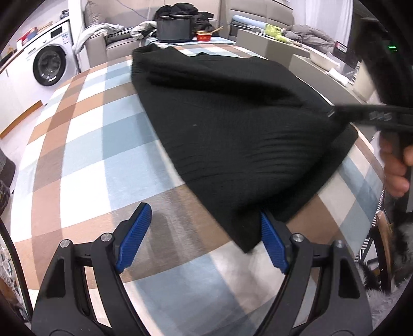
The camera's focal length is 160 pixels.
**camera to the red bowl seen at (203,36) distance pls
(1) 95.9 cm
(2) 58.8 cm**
(1)

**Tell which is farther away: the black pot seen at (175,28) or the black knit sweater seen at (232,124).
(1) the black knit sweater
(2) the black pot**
(2)

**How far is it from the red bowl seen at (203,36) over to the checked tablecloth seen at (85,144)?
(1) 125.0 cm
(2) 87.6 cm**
(1)

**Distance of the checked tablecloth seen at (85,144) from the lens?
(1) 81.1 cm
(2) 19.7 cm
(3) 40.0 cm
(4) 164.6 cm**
(2)

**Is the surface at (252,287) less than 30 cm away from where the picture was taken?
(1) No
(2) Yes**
(2)

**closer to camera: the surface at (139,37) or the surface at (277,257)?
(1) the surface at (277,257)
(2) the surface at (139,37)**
(1)

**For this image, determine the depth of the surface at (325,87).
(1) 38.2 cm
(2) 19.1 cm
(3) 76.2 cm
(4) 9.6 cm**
(1)

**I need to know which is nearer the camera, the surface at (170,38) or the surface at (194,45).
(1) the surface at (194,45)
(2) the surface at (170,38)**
(1)

